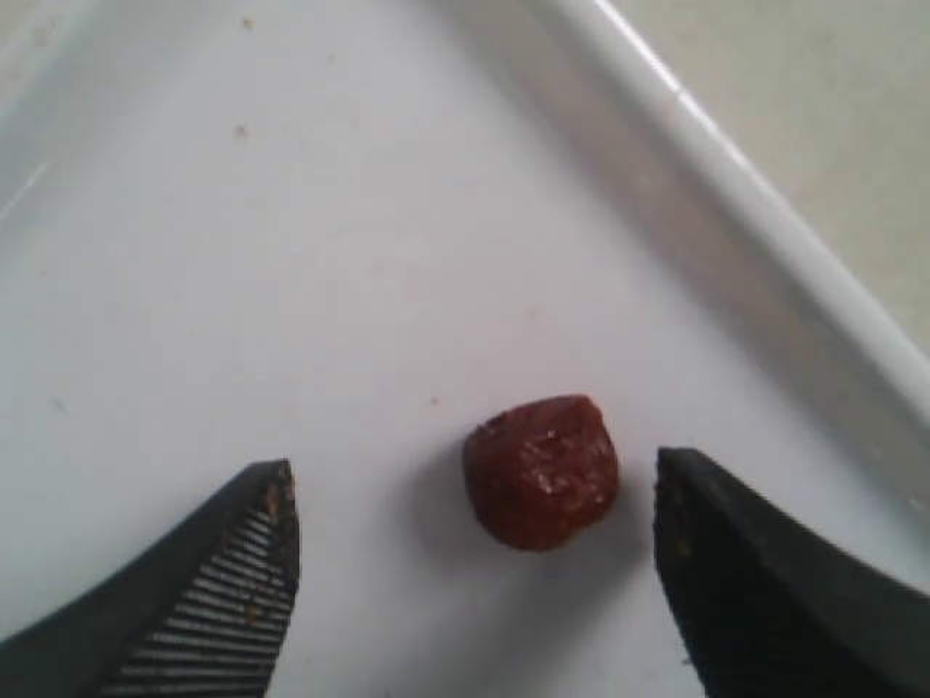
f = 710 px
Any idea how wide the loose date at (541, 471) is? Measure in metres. 0.026 metres wide.
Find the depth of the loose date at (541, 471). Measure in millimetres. Approximately 111 millimetres.
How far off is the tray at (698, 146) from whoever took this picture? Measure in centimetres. It's roughly 11.6 centimetres from the lens.
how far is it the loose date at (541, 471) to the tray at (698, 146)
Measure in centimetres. Best guess: 5.8 centimetres.
